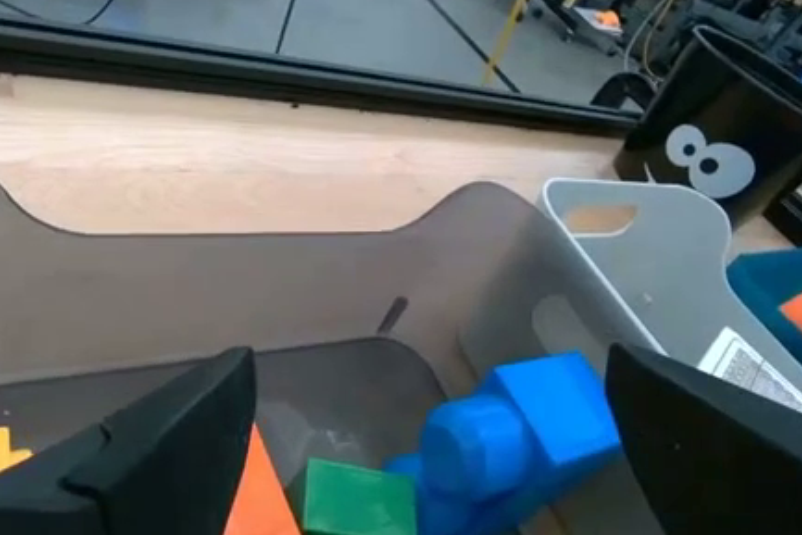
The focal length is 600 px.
Compared with the orange plastic brick located at (260, 522), the blue plastic brick located at (517, 439) sits to the right in the photo.
the location of the blue plastic brick located at (517, 439) relative to the small green plastic brick located at (358, 513), in camera left/right, up/down, forward/back: 2 inches right, 1 inch up and 0 inches forward
For the orange plastic brick located at (260, 522) versus the blue plastic brick located at (517, 439) in the camera frame, the vertical direction is down.
